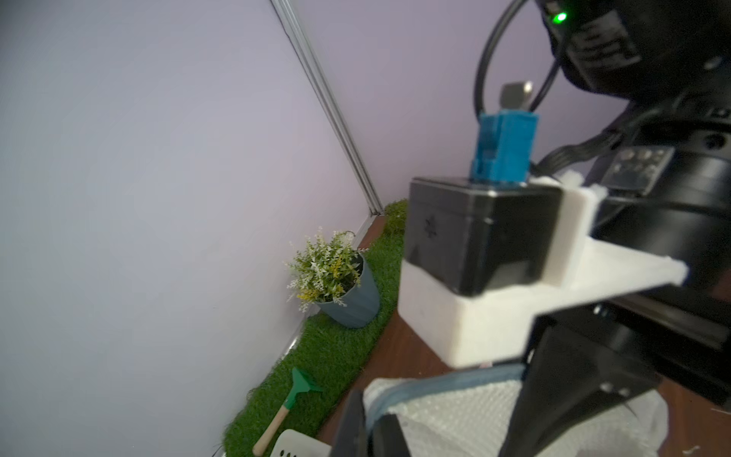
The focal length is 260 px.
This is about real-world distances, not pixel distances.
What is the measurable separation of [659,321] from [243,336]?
1.975 feet

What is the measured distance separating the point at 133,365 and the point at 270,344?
0.243 meters

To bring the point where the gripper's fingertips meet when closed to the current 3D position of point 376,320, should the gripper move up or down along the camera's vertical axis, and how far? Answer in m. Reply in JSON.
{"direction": "down", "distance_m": 0.096}

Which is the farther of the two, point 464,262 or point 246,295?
point 246,295

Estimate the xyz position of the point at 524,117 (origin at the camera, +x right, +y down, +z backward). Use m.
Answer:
(0.041, -0.032, -0.066)

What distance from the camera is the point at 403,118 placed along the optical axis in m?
0.601

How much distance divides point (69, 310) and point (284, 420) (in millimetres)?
368

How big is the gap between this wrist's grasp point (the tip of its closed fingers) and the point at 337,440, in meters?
0.028

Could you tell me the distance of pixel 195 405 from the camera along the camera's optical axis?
485 mm

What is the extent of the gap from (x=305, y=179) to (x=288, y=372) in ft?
1.360

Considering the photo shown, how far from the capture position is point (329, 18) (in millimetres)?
518

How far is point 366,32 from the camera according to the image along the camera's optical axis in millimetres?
509

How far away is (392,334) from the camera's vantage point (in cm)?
53.1

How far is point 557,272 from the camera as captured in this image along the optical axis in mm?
66

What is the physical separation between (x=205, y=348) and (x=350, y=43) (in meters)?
0.641

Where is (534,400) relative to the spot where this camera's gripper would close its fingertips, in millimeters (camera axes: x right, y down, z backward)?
(76, 13, -20)

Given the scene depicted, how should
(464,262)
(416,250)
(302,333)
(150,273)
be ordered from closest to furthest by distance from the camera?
1. (464,262)
2. (416,250)
3. (150,273)
4. (302,333)

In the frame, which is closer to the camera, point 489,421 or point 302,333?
point 489,421

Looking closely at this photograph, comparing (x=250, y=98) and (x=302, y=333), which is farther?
(x=302, y=333)

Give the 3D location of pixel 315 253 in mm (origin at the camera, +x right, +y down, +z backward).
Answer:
(-97, 10, -491)

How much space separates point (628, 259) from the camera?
3.55 inches

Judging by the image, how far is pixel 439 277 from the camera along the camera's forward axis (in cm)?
7.1

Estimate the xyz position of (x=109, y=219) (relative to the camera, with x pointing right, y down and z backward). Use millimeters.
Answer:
(-371, -40, -370)

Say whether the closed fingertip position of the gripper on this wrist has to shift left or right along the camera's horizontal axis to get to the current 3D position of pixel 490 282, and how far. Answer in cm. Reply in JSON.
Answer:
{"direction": "right", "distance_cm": 3.0}

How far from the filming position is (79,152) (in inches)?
13.30

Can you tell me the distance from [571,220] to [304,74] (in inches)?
26.48

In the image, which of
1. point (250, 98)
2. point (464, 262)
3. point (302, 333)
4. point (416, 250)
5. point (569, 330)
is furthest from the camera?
point (302, 333)
